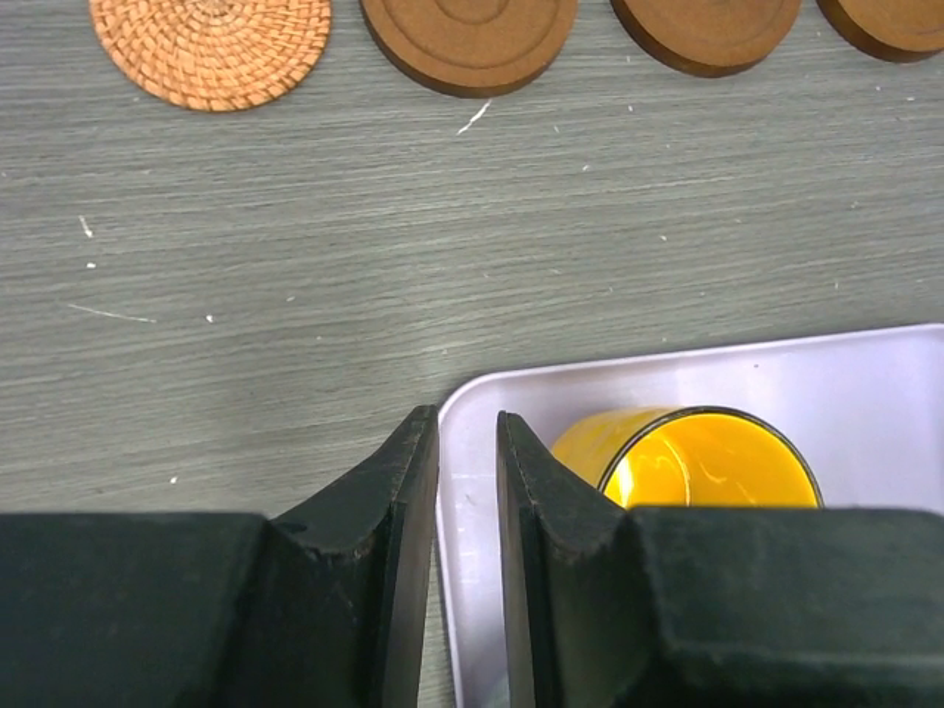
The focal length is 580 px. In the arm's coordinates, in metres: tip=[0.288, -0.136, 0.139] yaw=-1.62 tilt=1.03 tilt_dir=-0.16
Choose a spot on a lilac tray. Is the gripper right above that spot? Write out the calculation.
Lilac tray: pixel (857, 398)
Where the gripper would land: (420, 427)
Offset right in the image ≈ 0.232 m
Offset up in the image ≈ 0.016 m
Image right, in the arm's axes = (cos(yaw), sin(yaw)) = (cos(-1.62), sin(-1.62)) = (-0.049, -0.999)
Image up, in the arm's axes = (-sin(yaw), cos(yaw)) = (0.999, -0.049)
Move = offset right · image right + offset up · image up = 0.232 · (-0.049, -0.999) + 0.016 · (0.999, -0.049) = (0.005, -0.233) m
New position = tip + move = (0.288, -0.136) + (0.005, -0.233) = (0.293, -0.369) m
Length of the move = √(0.005² + (-0.233)²) = 0.233 m
Lined up (within 0.02 m)? 0.233 ≥ 0.02, so no
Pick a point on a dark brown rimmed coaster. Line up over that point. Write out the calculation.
Dark brown rimmed coaster: pixel (705, 37)
Where the gripper would land: (420, 427)
Offset right in the image ≈ 0.144 m
Offset up in the image ≈ 0.203 m
Image right, in the arm's axes = (cos(yaw), sin(yaw)) = (cos(-1.62), sin(-1.62)) = (-0.049, -0.999)
Image up, in the arm's axes = (-sin(yaw), cos(yaw)) = (0.999, -0.049)
Move = offset right · image right + offset up · image up = 0.144 · (-0.049, -0.999) + 0.203 · (0.999, -0.049) = (0.196, -0.154) m
New position = tip + move = (0.288, -0.136) + (0.196, -0.154) = (0.484, -0.290) m
Length of the move = √(0.196² + (-0.154)²) = 0.249 m
Already lined up (within 0.02 m)? 0.249 ≥ 0.02, so no
